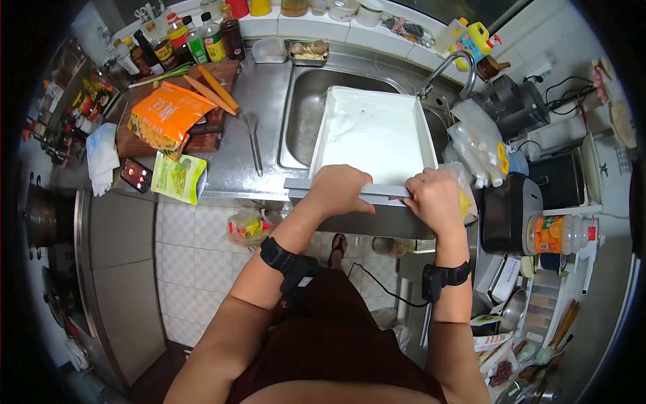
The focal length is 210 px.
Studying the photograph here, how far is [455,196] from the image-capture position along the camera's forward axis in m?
0.291

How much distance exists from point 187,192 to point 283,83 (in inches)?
18.16

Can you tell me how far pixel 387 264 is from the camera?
1419 millimetres

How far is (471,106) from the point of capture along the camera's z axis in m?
0.582

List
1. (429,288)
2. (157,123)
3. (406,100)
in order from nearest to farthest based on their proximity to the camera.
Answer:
(429,288) → (157,123) → (406,100)

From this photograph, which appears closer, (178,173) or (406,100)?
(178,173)

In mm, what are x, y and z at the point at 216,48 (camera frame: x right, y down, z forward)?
(-371, -515, 447)

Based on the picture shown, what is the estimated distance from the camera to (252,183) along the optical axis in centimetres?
53.2

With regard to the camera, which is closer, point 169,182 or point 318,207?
point 318,207

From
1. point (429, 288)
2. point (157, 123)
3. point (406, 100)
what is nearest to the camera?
point (429, 288)

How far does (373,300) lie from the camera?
1.370m

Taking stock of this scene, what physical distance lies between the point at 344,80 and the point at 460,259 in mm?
751

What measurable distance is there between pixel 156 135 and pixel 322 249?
1.144 m

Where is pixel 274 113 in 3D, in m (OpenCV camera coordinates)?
(-0.167, -0.281, 0.563)

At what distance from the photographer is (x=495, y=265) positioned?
0.605 metres

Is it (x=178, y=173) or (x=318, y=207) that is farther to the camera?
(x=178, y=173)

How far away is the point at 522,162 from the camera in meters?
0.591

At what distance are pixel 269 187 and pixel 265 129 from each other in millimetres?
173

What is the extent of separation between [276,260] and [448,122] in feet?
2.614

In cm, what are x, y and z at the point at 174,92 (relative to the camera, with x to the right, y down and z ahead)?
(-49.7, -36.5, 44.2)

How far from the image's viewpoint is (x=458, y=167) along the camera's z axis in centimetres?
66.6

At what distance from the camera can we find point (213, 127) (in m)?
0.459

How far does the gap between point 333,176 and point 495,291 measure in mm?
728
